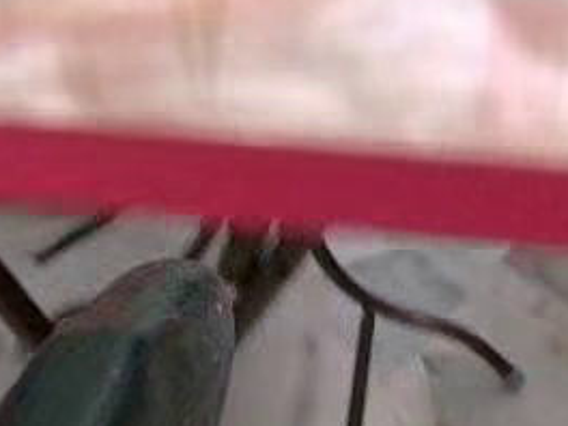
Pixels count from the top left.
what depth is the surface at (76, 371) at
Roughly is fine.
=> It's about 7 centimeters away.
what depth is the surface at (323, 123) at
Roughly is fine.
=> It's about 17 centimeters away.
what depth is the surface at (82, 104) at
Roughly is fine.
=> It's about 18 centimeters away.
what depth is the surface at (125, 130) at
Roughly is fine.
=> It's about 17 centimeters away.
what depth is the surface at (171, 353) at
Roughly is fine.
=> It's about 7 centimeters away.
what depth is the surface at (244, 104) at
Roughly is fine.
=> It's about 18 centimeters away.
